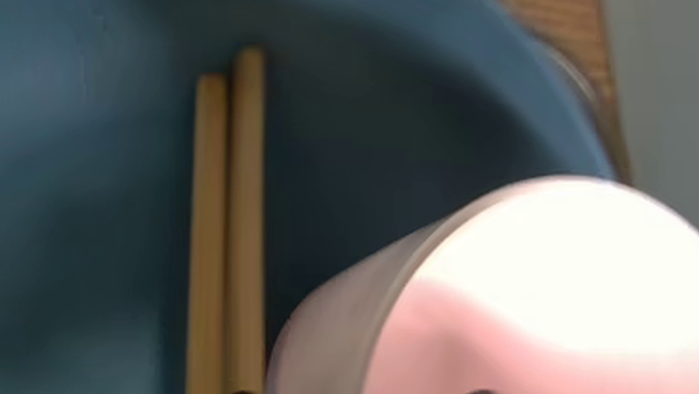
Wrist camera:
The range from the camera to the spot at (18, 31) is 0.130 metres.
The spot at (205, 228) lies at roughly 0.137 metres from the camera.
Seen from the camera, the spot at (665, 171) lies at a depth of 0.207 metres.
From the spot at (665, 171) to the spot at (396, 152) it is 0.102 metres.
The z-distance from the camera to the spot at (396, 152) is 0.167 metres.
The depth of the spot at (224, 109) is 0.148 metres.
The camera depth at the spot at (610, 150) is 0.217 metres.
